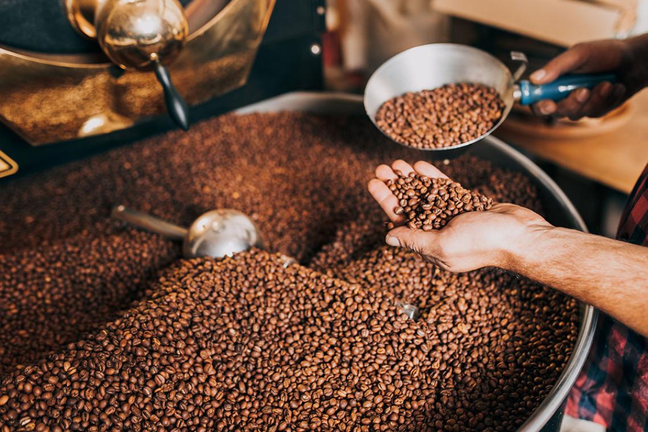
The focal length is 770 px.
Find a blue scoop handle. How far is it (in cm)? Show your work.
Pixel: (560, 88)
Opposite edges: (520, 95), (615, 76)
Span in the image = sqrt((615 - 520)^2 + (95 - 76)^2) = 97 px
Physical span ≈ 11.3 cm
Depth = focal length * physical span / span in the image = 770 * 11.3 / 97 = 89.7 cm
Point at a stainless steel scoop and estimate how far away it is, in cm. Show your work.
Pixel: (465, 70)
Opposite edges: (370, 78), (615, 80)
Span in the image = sqrt((615 - 370)^2 + (80 - 78)^2) = 245 px
Physical span ≈ 30.0 cm
Depth = focal length * physical span / span in the image = 770 * 30.0 / 245 = 94.3 cm
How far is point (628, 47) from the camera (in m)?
0.894
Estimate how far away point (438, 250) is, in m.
0.729
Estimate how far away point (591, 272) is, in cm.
69.2
